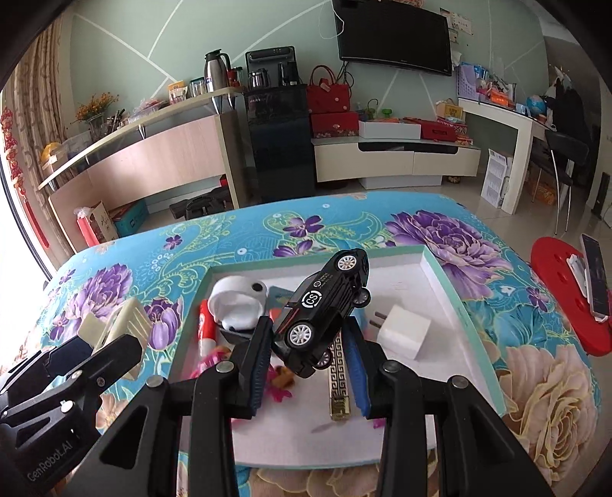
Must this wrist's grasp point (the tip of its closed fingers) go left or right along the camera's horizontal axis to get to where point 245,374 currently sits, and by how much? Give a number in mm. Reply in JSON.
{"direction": "left", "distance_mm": 23}

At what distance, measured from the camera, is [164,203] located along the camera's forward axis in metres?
1.568

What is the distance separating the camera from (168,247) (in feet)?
1.261

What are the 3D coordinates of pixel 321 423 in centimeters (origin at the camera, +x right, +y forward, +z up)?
(1.4, 16.3, -13.4)

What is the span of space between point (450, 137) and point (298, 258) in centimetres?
173.8

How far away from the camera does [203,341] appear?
217 mm

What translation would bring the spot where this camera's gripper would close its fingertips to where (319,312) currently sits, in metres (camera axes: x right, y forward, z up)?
(0.006, -0.025, 0.014)

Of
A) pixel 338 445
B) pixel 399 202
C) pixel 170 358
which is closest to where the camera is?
pixel 338 445

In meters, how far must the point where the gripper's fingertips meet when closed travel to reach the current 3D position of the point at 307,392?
0.097

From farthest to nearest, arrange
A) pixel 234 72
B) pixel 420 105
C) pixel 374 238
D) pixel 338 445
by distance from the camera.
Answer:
1. pixel 420 105
2. pixel 234 72
3. pixel 374 238
4. pixel 338 445

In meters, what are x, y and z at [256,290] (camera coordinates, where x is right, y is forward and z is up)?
(-0.042, 0.198, -0.023)

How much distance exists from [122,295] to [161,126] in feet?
4.967

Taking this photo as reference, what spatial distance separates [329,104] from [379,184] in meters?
0.619

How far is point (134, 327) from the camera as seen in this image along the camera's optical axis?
0.114 m

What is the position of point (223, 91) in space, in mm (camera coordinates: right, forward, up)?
(-322, 704, 682)

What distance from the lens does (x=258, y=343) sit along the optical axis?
3.74 inches

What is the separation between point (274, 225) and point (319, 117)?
1188mm

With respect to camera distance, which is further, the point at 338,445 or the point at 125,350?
the point at 338,445

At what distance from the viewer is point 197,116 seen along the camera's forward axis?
4.085 ft

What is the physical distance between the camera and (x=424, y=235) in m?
0.338

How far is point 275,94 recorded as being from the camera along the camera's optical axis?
95.0 centimetres

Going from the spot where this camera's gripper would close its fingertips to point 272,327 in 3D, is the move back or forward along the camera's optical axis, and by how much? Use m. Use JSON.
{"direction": "back", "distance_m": 0.020}

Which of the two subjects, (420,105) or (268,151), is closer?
(268,151)

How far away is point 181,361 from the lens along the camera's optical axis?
0.664 feet

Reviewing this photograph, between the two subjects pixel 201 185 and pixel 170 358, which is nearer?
pixel 170 358

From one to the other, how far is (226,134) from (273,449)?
108.5cm

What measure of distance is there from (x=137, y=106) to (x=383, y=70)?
1757 millimetres
